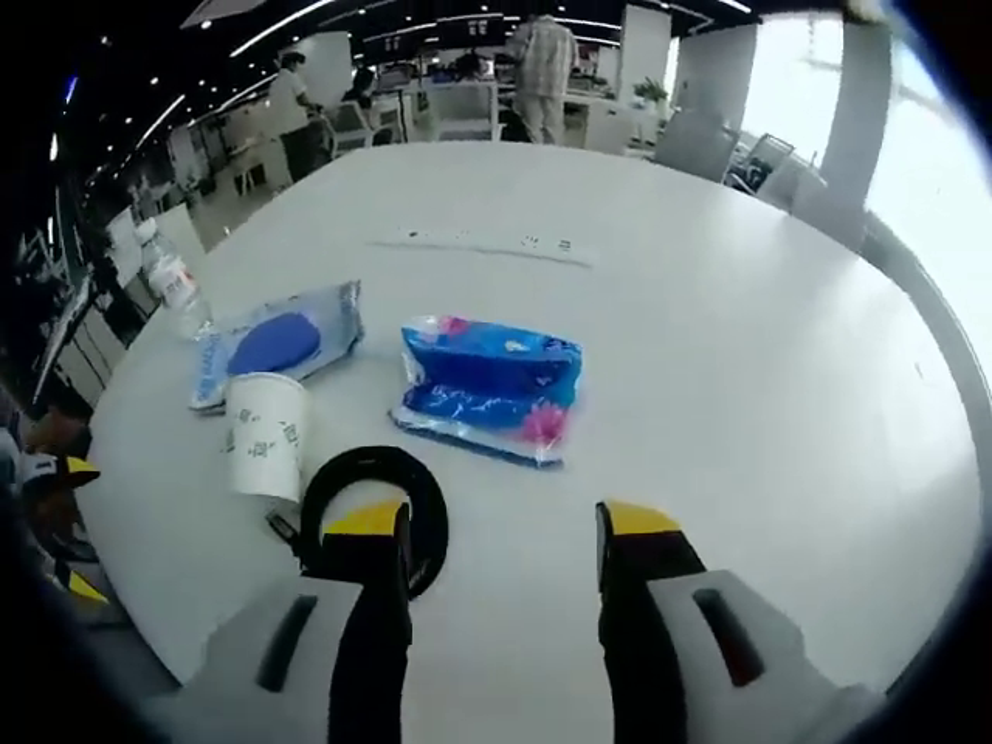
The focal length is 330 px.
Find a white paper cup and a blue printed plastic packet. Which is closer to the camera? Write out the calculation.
White paper cup: at (267, 403), depth ≈ 17.3 cm
Blue printed plastic packet: at (490, 391), depth ≈ 23.0 cm
Depths: 17.3 < 23.0
Closer: white paper cup
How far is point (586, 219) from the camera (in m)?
0.43
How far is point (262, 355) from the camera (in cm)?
25.5
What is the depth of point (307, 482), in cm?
19.6
